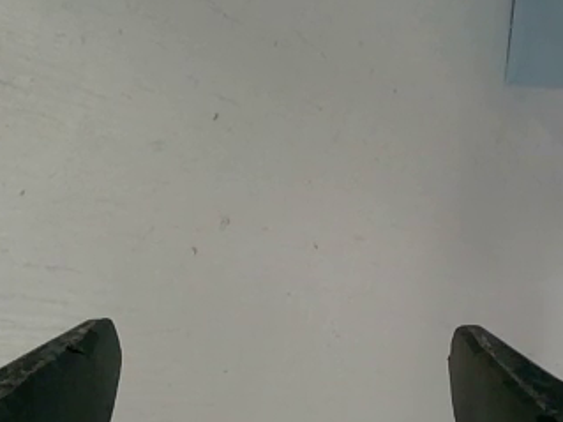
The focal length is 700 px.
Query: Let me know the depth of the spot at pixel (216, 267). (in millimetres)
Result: 300 millimetres from the camera.
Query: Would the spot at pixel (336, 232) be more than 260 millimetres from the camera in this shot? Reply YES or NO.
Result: YES.
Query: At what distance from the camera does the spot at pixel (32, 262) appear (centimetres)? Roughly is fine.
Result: Its depth is about 23 centimetres.
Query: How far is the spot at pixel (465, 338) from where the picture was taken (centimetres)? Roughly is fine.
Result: 13 centimetres.
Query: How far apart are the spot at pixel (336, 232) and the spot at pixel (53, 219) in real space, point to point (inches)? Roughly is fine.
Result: Around 6 inches.
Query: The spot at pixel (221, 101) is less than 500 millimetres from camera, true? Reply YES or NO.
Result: YES.
